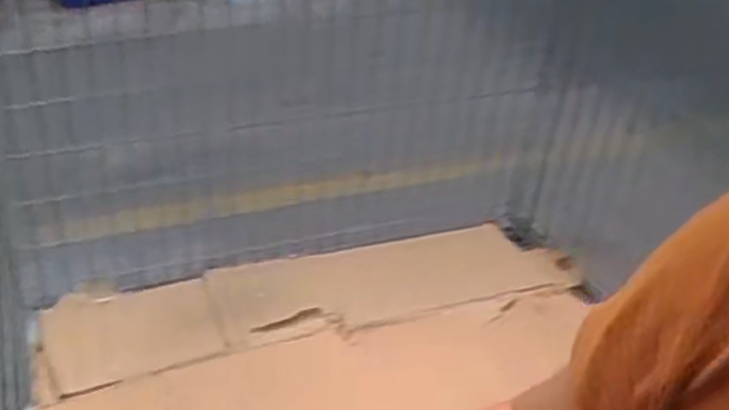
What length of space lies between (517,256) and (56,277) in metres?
0.966

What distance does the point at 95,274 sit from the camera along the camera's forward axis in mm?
1533

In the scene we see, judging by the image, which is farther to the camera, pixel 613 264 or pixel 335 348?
pixel 613 264

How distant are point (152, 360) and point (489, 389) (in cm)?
63.5

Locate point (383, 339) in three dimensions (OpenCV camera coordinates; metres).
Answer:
(0.030, 0.232, 1.346)

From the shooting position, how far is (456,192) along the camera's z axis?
171.2 centimetres

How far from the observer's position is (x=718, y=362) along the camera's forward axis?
255 millimetres

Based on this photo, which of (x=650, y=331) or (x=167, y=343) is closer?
(x=650, y=331)

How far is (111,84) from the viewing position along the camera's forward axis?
51.01 inches

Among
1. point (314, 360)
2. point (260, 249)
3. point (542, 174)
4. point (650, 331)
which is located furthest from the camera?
point (542, 174)

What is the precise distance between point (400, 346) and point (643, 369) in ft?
3.563

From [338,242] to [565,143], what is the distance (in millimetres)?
579

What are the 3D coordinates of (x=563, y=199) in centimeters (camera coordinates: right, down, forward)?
(44.3, -1.1, 183.0)

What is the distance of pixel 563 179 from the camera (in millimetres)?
1833

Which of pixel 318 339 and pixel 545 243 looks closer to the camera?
pixel 318 339

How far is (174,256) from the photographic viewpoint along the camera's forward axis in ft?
5.184

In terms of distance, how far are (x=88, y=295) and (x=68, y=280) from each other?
0.261ft

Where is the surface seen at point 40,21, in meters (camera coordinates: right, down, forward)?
(-0.966, -0.548, 2.245)

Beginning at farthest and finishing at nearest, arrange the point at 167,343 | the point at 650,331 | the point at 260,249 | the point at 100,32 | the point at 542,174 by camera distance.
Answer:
the point at 100,32 > the point at 542,174 > the point at 260,249 > the point at 167,343 > the point at 650,331

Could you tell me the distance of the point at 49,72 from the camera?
4.114ft

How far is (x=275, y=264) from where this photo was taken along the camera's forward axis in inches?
64.54

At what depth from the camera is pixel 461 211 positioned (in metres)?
1.743

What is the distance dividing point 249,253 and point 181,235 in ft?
0.497
